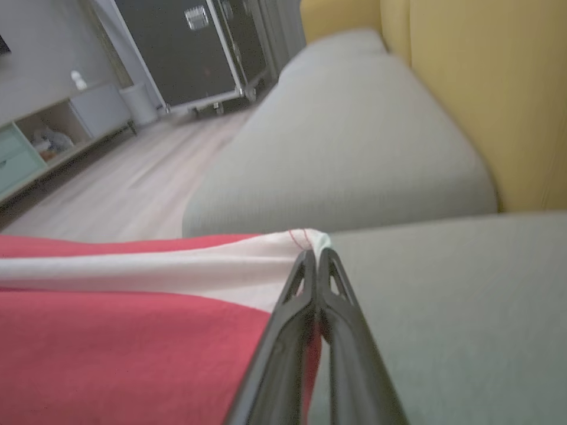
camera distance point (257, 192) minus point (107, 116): -211.4 centimetres
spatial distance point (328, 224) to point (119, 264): 31.9 centimetres
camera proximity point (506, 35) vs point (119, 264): point (119, 264)
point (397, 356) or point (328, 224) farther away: point (328, 224)
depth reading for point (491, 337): 17.4 centimetres
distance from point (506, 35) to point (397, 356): 46.3 centimetres
